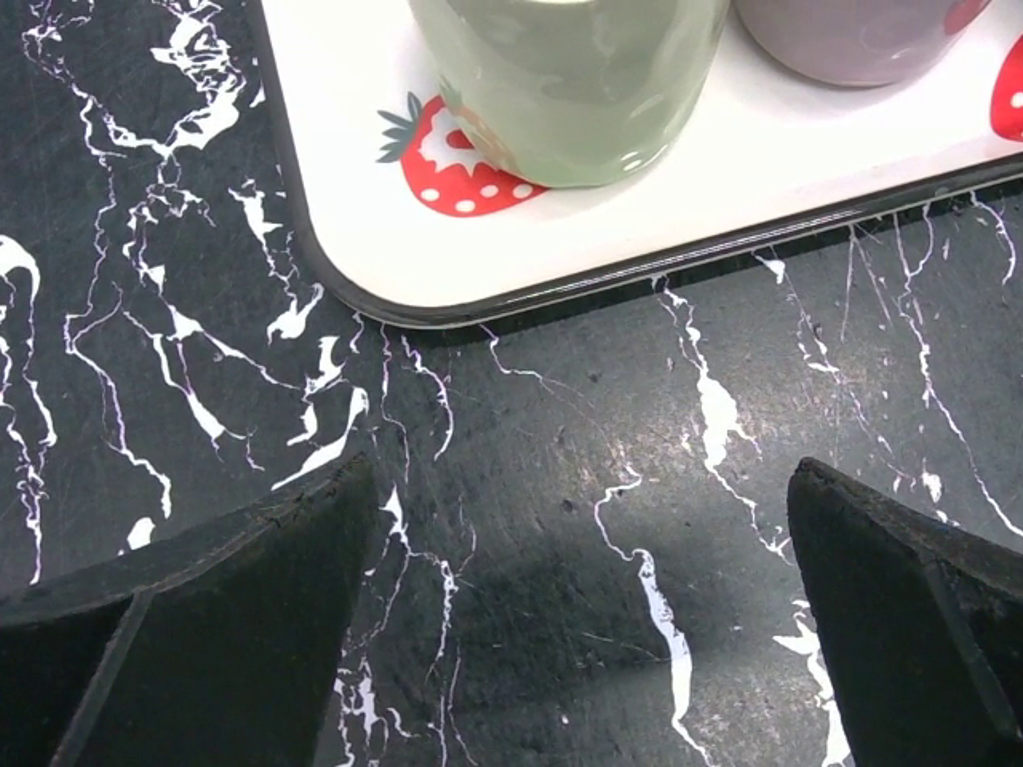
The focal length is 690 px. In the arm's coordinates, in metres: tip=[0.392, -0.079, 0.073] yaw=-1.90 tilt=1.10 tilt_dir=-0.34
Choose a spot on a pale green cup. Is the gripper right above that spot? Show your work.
Pale green cup: at (573, 75)
Where the gripper would land: (579, 493)
Error right in the picture ≈ -0.003 m
Error up in the picture ≈ 0.091 m
Picture right, in the arm's axes = (cos(yaw), sin(yaw)) = (cos(-1.90), sin(-1.90)) = (-0.323, -0.946)
Picture up, in the arm's axes = (-sin(yaw), cos(yaw)) = (0.946, -0.323)
Move = error right × picture right + error up × picture up = -0.003 × (-0.323, -0.946) + 0.091 × (0.946, -0.323) = (0.087, -0.027) m
Goal = tip + move = (0.392, -0.079) + (0.087, -0.027) = (0.479, -0.106) m
Length of the move = √(0.087² + (-0.027)²) = 0.091 m
Lined up (within 0.02 m)? 0.091 ≥ 0.02, so no
